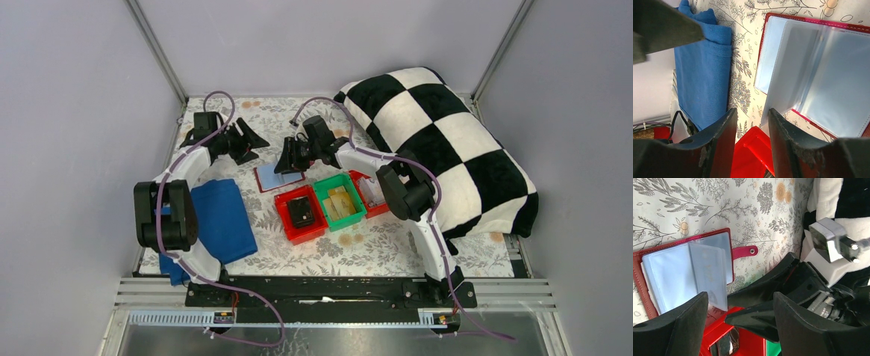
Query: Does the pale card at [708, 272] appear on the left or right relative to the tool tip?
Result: Looks like left.
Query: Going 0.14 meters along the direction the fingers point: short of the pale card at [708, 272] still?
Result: no
